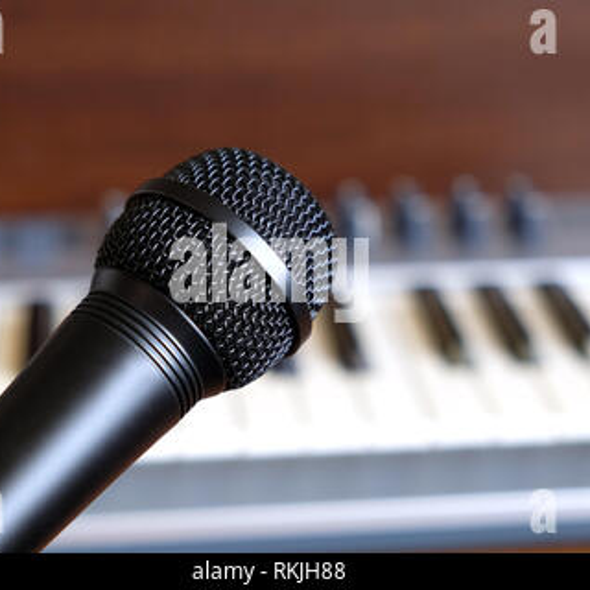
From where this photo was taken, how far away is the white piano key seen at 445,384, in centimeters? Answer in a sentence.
It's about 81.7 cm away.
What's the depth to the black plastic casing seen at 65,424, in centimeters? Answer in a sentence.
I'd estimate 44.4 cm.
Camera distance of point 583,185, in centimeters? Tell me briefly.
About 96.6 cm.
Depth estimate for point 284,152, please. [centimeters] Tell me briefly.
94.2 cm from the camera.
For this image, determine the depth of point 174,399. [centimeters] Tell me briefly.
46.2 cm, roughly.
